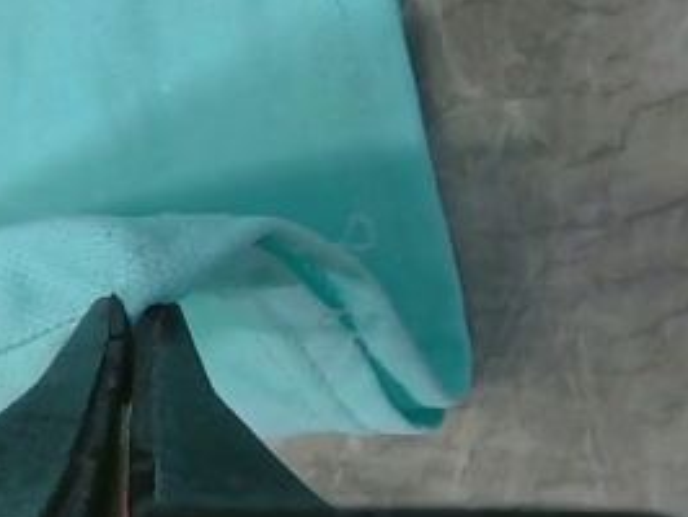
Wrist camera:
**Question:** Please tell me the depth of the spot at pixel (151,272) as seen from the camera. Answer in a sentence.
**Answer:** Relative to the camera, the spot at pixel (151,272) sits at a depth of 156 mm.

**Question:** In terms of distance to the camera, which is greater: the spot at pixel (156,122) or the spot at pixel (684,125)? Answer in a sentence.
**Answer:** Of the spot at pixel (156,122) and the spot at pixel (684,125), the more remote from the camera is the spot at pixel (156,122).

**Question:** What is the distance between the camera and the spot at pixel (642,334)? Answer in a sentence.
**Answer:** The spot at pixel (642,334) has a depth from the camera of 192 mm.

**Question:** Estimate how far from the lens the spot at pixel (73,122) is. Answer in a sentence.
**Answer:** From where the picture was taken, the spot at pixel (73,122) is about 211 mm away.

